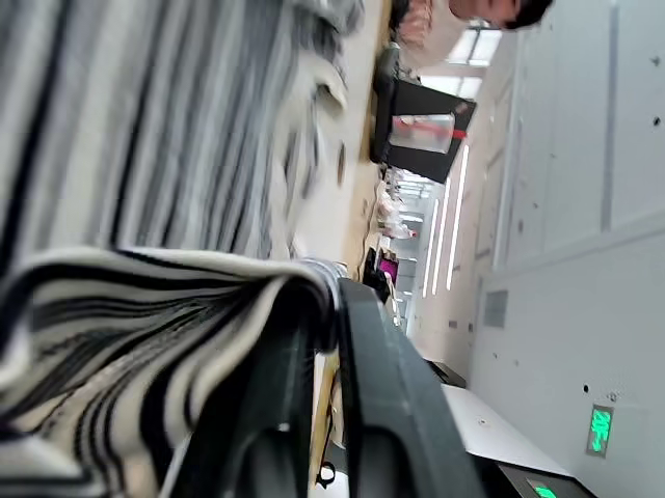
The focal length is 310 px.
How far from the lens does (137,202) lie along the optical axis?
96mm

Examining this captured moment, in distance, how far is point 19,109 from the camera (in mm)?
63

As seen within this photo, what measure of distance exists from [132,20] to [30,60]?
3.3cm

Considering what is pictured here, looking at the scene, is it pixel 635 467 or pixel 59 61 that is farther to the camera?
pixel 635 467

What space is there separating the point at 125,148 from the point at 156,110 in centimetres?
1.8

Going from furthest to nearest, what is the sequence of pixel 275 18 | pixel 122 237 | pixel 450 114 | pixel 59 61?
pixel 450 114, pixel 275 18, pixel 122 237, pixel 59 61

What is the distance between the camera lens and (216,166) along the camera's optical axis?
13.0 centimetres

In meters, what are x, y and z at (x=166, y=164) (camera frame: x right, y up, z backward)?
(-0.054, 0.035, -0.105)

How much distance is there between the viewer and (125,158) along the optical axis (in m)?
0.09

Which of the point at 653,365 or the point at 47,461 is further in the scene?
the point at 653,365

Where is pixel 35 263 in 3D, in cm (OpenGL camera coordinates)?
(-6.6, 0.1, -7.1)

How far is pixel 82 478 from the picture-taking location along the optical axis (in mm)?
76

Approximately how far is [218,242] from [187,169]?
0.107ft

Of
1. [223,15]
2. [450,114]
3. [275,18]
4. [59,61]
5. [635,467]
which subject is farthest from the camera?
[635,467]

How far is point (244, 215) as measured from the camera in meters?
0.16

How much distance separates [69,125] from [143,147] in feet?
0.07

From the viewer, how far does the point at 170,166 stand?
107 millimetres

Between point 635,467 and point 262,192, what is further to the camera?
point 635,467

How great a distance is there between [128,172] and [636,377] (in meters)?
2.74

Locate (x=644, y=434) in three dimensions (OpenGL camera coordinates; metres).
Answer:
(1.833, -0.963, -1.787)

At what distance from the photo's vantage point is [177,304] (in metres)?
0.08

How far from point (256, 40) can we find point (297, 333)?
0.14 m

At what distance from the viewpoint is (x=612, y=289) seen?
2186 mm
